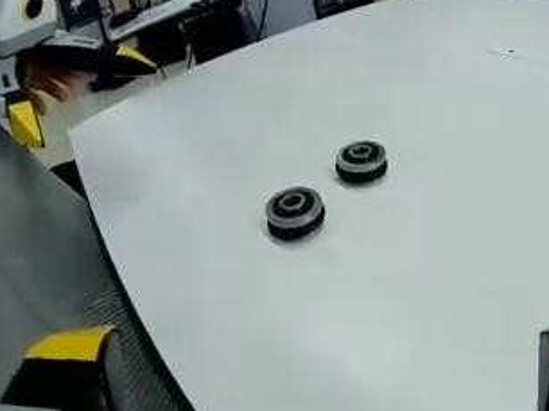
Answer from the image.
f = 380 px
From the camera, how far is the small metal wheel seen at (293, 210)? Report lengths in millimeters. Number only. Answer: 265
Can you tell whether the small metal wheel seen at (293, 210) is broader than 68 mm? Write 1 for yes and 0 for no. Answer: 0
